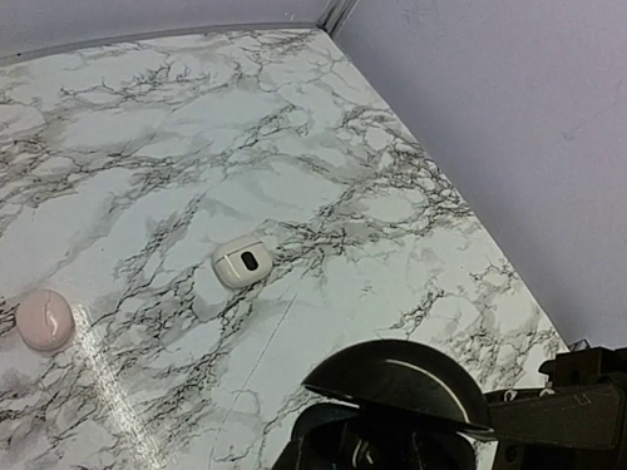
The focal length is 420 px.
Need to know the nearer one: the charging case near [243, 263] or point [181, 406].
point [181, 406]
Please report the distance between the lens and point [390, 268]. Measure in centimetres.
roughly 48.0 centimetres
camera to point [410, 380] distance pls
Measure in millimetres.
roughly 90 millimetres
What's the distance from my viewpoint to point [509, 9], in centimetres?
roughly 50.4 centimetres
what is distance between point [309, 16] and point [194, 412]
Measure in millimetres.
roughly 680 millimetres
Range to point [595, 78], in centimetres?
roughly 45.0 centimetres
